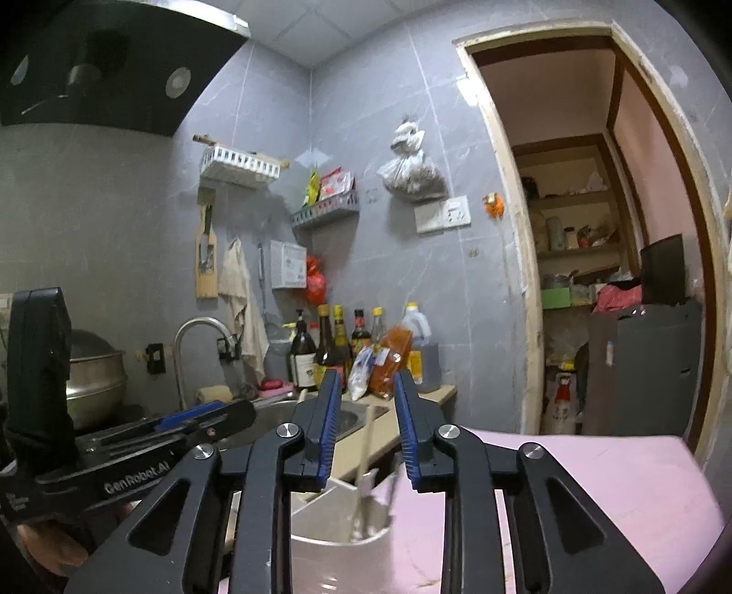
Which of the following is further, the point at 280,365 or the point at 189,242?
the point at 280,365

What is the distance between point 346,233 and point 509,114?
1.771 metres

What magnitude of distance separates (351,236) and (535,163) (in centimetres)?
169.8

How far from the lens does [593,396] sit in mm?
1020

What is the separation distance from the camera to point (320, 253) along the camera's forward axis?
1084mm

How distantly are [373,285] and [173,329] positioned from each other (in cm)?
64.1

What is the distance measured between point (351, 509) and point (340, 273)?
0.896 metres

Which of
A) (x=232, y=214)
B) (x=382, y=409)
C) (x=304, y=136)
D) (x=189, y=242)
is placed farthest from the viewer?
(x=304, y=136)

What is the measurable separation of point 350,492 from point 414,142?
34.00 inches

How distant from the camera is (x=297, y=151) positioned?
1.059m

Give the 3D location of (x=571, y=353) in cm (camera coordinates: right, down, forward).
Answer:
(143.4, 33.5, 152.9)

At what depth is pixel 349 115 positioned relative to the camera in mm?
983

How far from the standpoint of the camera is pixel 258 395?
79.0cm

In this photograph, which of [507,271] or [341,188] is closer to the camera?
[507,271]

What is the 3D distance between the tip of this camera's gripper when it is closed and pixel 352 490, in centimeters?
10.8

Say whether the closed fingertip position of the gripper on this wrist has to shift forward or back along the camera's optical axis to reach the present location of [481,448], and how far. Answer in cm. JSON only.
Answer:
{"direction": "back", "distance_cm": 5.7}

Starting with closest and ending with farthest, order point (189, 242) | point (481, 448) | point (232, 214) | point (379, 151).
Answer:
point (481, 448), point (189, 242), point (232, 214), point (379, 151)

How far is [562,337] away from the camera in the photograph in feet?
5.183

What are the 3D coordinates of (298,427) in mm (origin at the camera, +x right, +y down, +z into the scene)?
(-20, 38, 81)

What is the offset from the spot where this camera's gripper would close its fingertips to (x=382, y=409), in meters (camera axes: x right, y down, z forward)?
(0.045, 0.213, 0.514)

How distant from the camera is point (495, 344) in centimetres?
71.5

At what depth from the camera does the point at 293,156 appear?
104.3cm

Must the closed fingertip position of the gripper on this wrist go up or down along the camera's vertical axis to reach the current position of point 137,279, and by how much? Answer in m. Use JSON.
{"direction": "up", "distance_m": 0.104}

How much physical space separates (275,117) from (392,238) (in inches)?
29.37

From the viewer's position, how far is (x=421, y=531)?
9.01 inches

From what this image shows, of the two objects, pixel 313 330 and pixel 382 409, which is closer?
pixel 382 409

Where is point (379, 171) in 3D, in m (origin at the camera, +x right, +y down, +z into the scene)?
(0.052, -0.412, 0.796)
